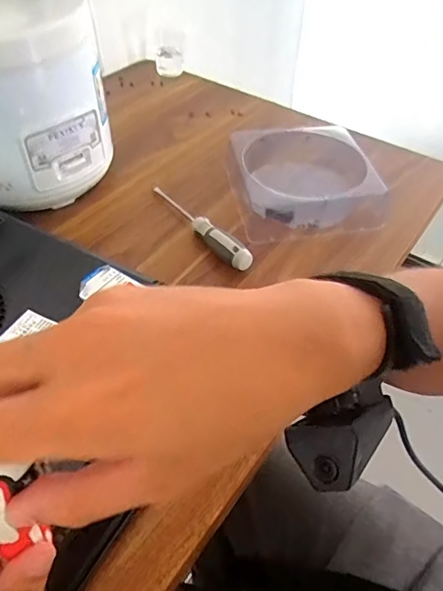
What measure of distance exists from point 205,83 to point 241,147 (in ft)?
0.90

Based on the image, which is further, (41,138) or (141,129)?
(141,129)

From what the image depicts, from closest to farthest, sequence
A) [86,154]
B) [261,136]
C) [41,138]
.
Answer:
[41,138]
[86,154]
[261,136]

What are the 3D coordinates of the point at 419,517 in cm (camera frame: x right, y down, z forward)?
(22.2, 24.9, 52.6)

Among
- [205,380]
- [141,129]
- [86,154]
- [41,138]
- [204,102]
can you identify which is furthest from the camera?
[204,102]

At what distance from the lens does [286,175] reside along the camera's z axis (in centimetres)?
65.5

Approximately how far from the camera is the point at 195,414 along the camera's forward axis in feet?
0.48

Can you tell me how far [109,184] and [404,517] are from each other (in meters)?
0.54

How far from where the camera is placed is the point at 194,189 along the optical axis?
637mm

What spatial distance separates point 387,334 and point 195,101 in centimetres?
69.3

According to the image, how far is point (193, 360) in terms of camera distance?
0.500 ft

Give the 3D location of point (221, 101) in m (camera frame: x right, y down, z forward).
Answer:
(0.001, -0.332, 0.797)

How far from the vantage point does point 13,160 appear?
0.50 m

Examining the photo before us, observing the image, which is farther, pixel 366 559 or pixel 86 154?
pixel 86 154

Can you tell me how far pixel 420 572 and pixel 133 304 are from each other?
1.477 feet

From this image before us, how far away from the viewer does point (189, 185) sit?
2.100ft

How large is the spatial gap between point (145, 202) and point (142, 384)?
1.590 ft

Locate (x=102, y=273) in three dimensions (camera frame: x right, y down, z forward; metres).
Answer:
(-0.109, -0.020, 0.430)

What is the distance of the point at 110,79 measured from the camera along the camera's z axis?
0.84 metres

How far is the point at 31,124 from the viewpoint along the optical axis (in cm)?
48.2

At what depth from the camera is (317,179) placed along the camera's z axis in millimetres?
652

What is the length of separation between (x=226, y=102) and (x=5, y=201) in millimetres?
427

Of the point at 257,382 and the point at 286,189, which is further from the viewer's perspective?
the point at 286,189
